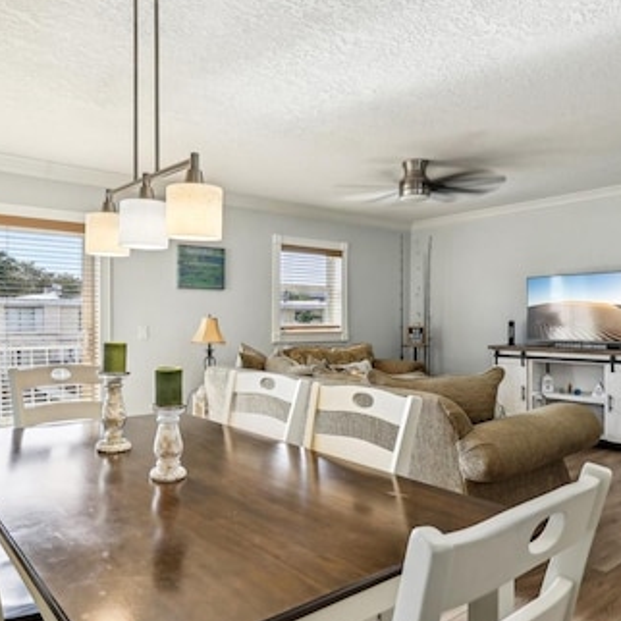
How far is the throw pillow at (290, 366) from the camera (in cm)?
394.1
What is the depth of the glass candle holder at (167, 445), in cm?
147.5
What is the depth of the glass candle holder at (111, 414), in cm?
179.8
